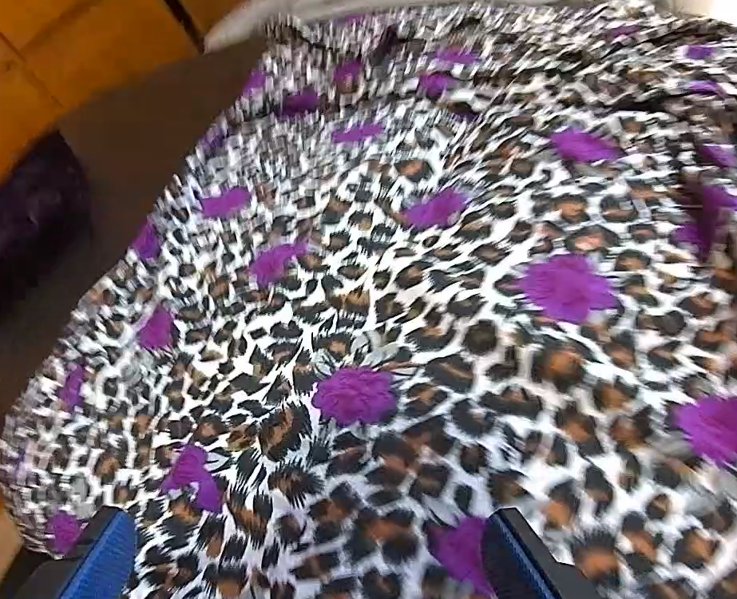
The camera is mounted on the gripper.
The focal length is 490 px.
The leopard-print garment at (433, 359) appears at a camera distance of 18cm.
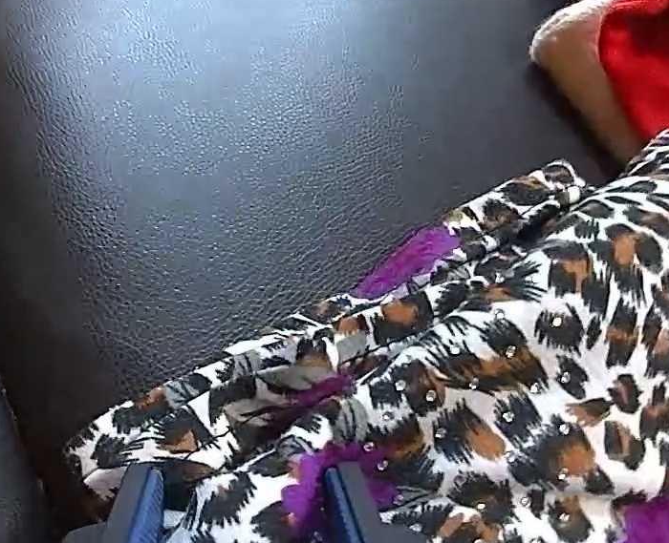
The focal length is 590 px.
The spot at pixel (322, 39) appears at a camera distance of 25cm.
